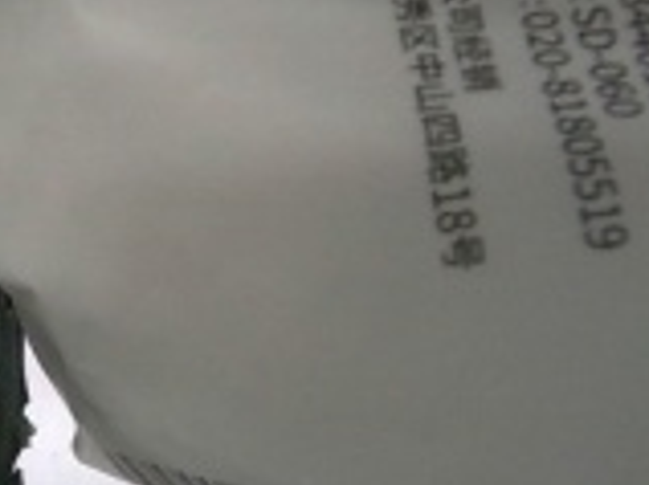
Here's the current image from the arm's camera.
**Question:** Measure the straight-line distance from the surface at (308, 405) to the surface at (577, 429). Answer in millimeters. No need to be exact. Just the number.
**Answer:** 22

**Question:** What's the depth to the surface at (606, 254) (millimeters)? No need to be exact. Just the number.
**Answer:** 72

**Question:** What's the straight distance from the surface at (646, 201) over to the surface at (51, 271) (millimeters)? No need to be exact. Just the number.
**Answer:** 56

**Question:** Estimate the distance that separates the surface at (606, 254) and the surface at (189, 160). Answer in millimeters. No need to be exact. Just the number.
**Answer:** 36

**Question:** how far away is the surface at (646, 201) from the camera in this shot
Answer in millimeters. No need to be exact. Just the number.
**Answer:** 72

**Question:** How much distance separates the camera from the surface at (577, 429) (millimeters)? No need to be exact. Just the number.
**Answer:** 73

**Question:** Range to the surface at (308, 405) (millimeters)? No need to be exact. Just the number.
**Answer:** 82

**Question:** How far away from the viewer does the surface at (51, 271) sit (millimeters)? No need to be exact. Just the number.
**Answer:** 91

